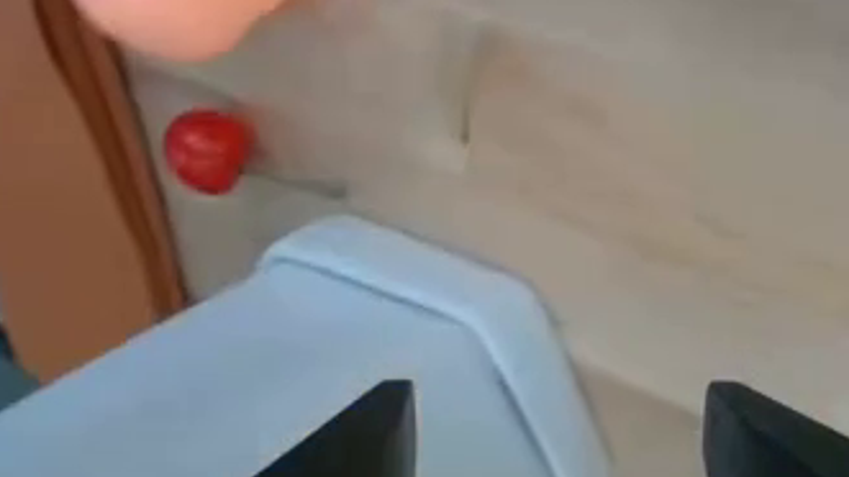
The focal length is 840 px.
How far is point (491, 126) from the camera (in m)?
0.207
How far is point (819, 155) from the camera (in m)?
0.170
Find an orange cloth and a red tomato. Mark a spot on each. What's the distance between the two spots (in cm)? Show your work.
Orange cloth: pixel (6, 67), depth ≈ 27.2 cm
Red tomato: pixel (211, 137), depth ≈ 24.1 cm
Offset across the image ≈ 8.4 cm
Depth offset = 27.2 - 24.1 = 3.1 cm
Straight-line distance = √(offset across the image² + depth offset²) = √(8.4² + 3.1²) = 9.0 cm
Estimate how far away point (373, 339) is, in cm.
21.1
